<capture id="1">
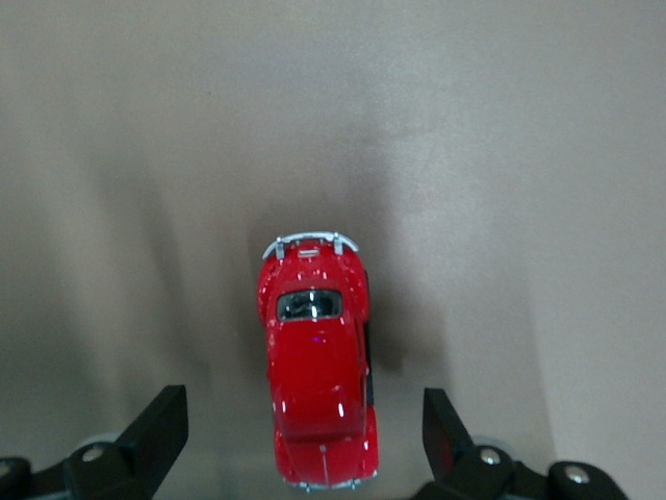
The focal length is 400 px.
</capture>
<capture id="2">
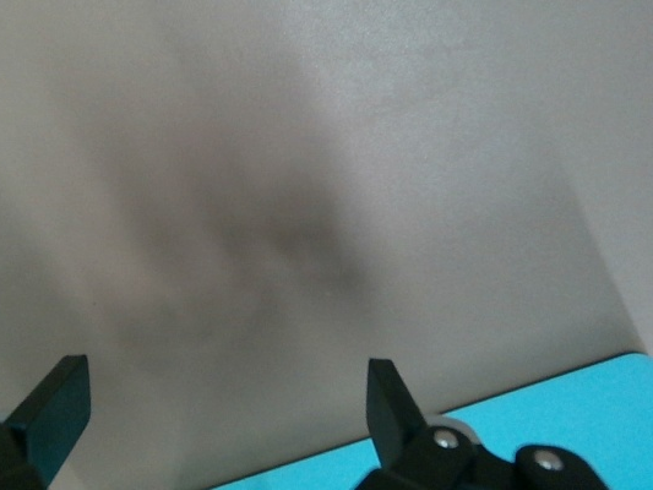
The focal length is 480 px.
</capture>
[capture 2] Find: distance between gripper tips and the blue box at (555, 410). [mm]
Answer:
Roughly 207 millimetres
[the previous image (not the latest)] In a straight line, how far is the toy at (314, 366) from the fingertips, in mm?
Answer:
Roughly 40 millimetres
